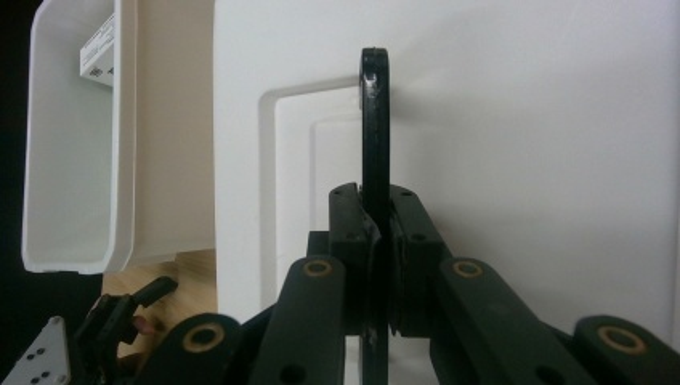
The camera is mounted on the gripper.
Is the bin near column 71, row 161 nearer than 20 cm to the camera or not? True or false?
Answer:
False
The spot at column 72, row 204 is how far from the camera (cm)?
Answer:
33.2 cm
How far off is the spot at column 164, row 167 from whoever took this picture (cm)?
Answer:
23.9 cm
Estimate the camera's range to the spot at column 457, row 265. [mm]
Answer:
72 mm
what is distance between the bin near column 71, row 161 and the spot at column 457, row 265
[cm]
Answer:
39.0 cm
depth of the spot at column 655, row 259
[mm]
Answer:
87 mm
